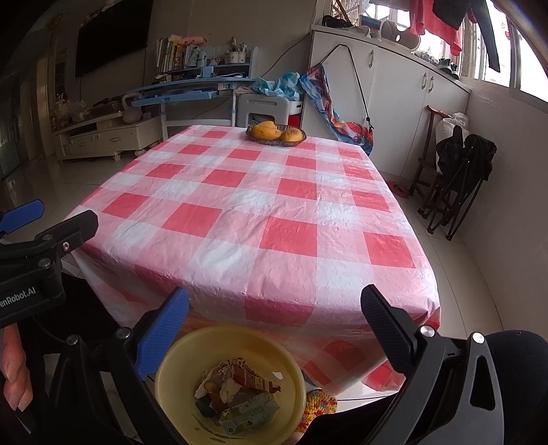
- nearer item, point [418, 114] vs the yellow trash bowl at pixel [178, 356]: yellow trash bowl at pixel [178, 356]
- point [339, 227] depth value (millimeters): 233
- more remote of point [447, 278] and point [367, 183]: point [447, 278]
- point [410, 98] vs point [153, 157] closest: point [153, 157]
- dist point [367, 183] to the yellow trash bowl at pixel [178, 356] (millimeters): 422
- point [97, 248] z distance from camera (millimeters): 171
